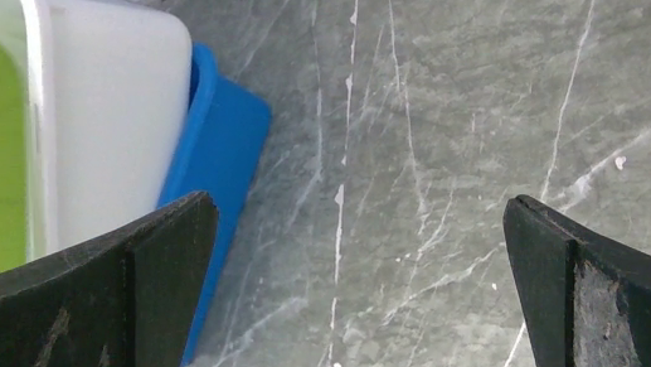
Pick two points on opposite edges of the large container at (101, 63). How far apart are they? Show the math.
Real size ≈ 14.1 cm
Opposite edges: (27, 101), (190, 59)
Size in the image = sqrt((190 - 27)^2 + (101 - 59)^2) = 168 px
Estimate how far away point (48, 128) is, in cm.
34.1
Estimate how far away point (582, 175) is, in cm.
39.1
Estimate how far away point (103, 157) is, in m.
0.388
